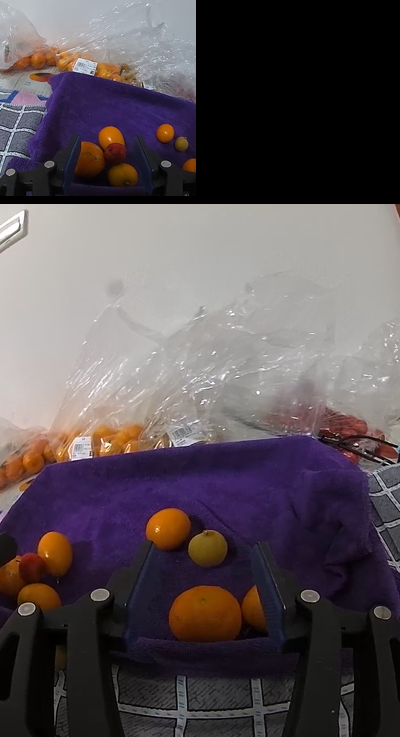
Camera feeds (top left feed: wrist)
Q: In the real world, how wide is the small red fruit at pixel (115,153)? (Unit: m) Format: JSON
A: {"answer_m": 0.024}
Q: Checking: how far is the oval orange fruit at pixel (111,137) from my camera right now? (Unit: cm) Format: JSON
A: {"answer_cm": 16.5}
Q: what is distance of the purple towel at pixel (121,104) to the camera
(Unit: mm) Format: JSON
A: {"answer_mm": 266}
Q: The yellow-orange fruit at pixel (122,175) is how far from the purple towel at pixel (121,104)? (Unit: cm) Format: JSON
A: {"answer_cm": 15.8}
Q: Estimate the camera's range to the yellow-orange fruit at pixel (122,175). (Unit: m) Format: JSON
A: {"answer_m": 0.125}
